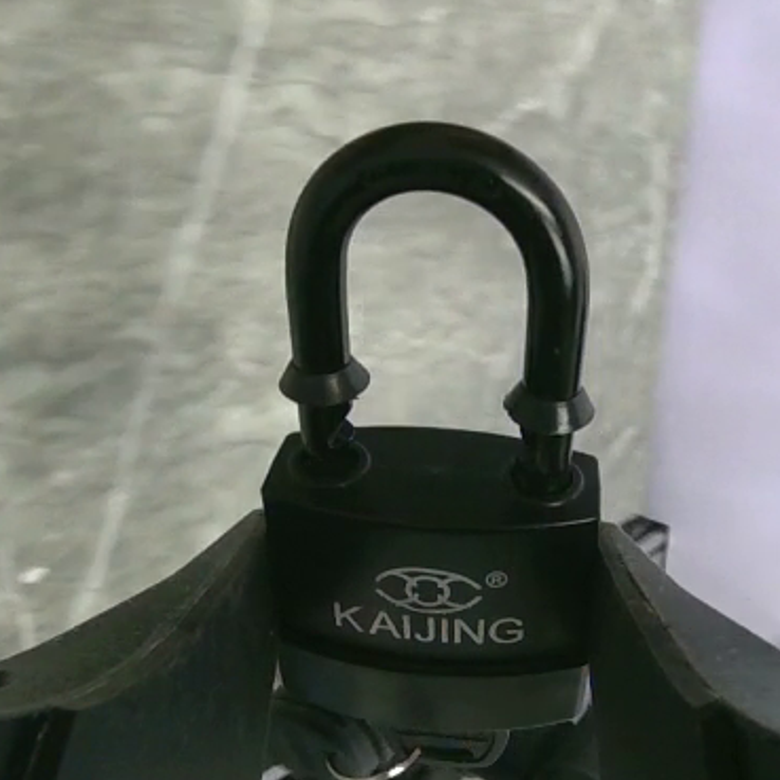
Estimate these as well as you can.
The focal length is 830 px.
gripper aperture needed for the black KAIJING padlock at 434,548? Answer in mm. Leave out the unit.
42

Give me the range from the camera to the black KAIJING padlock at 434,548. Answer in mm. Leave out the unit.
123

